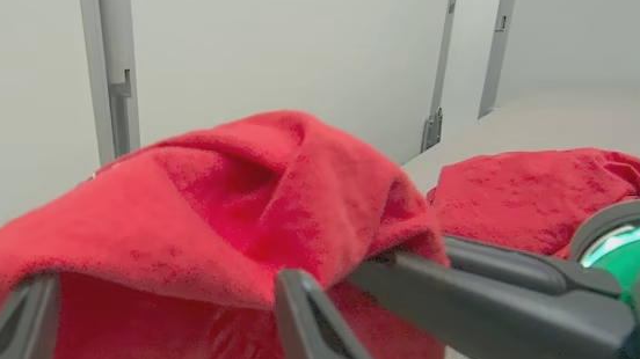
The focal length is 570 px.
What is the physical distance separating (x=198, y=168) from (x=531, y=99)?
1.069 metres

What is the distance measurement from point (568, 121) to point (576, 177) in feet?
1.739

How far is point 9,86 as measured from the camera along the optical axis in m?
0.526

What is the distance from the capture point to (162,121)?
0.742 meters

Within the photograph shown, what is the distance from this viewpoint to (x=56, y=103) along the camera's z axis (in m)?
0.580

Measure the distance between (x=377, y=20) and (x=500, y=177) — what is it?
2.571 feet

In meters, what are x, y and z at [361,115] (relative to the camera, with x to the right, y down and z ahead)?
(0.079, -0.133, 1.274)

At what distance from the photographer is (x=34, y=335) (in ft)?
0.261

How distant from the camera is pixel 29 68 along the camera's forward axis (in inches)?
21.39

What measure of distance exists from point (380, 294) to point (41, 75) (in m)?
0.527

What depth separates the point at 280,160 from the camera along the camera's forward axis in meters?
0.131

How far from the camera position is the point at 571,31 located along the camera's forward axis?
4.970 feet

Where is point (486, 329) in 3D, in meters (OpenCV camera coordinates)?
(0.038, 0.035, 0.141)

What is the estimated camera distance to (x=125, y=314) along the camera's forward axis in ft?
0.377

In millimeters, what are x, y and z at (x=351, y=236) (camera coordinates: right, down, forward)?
(7, 13, 130)

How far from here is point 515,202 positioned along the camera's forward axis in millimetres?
494

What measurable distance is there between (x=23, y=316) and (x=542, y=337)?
0.365 feet

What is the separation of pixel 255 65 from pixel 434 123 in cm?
89.6
